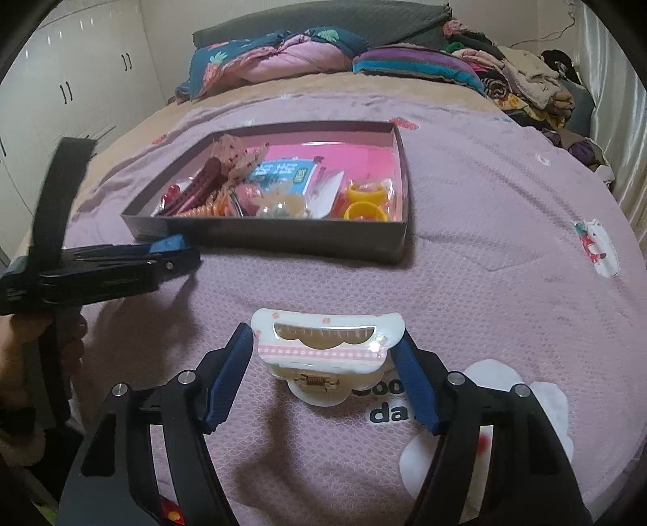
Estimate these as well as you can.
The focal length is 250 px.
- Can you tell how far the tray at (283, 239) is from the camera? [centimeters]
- Approx. 18.8 centimetres
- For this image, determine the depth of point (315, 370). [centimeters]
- Approx. 10.0 centimetres
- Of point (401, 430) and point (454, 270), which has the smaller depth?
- Point (401, 430)
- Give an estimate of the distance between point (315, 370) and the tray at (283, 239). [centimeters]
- Approx. 11.2 centimetres
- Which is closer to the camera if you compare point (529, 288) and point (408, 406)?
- Point (408, 406)
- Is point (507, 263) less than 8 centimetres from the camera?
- No
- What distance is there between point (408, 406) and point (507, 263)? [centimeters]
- Approx. 14.2 centimetres
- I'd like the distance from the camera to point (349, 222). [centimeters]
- Approx. 16.3 centimetres
